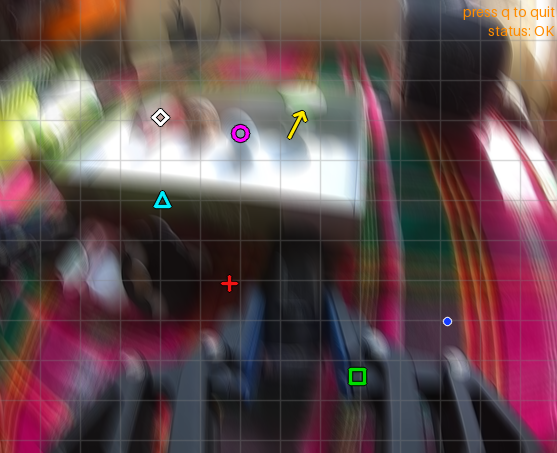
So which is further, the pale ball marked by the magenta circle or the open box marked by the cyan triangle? Of the pale ball marked by the magenta circle and the open box marked by the cyan triangle, the one farther from the camera is the pale ball.
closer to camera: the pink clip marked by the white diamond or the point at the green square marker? Between the pink clip marked by the white diamond and the point at the green square marker, the one more in the foreground is the point at the green square marker.
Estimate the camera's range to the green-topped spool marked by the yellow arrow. The green-topped spool marked by the yellow arrow has a depth from the camera of 0.198 m.
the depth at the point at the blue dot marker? Looking through the camera, the point at the blue dot marker is about 0.112 m away.
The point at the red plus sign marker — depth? The distance between the camera and the point at the red plus sign marker comes out to 0.136 m.
